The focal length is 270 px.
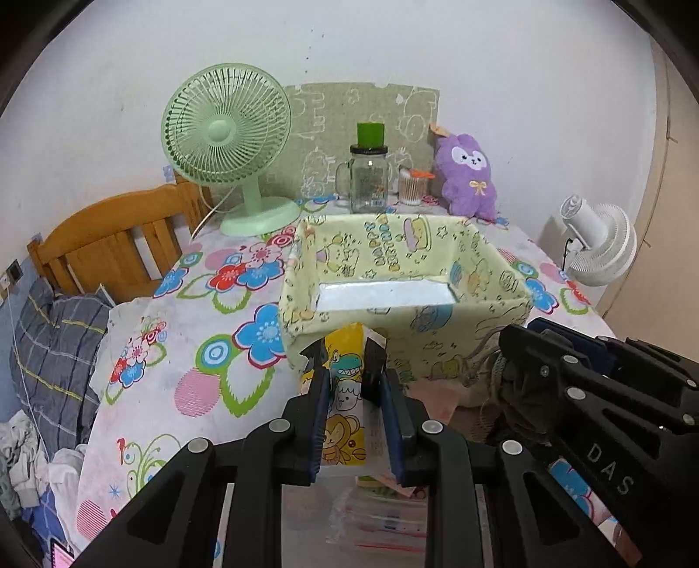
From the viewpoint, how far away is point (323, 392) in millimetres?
101

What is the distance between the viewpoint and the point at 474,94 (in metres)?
0.451

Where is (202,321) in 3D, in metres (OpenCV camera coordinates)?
(-0.190, 0.020, 0.303)

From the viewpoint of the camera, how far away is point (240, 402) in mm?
224

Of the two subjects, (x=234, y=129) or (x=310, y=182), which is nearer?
(x=234, y=129)

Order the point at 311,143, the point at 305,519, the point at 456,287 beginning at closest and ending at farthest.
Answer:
the point at 305,519
the point at 456,287
the point at 311,143

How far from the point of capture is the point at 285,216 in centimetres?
49.9

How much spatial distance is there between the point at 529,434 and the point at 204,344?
313mm

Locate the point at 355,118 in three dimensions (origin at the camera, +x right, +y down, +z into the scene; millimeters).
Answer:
(6, -419, 498)

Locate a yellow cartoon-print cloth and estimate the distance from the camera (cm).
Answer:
[345,393], 11.2 cm

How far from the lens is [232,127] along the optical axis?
11.78 inches

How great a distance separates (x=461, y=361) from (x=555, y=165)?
2.622ft

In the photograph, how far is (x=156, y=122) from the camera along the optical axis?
1.321ft

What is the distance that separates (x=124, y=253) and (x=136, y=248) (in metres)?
0.046

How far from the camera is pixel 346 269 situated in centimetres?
31.5

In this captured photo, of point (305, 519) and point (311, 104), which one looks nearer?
point (305, 519)

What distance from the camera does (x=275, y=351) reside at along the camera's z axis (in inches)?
10.64

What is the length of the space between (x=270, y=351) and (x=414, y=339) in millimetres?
156
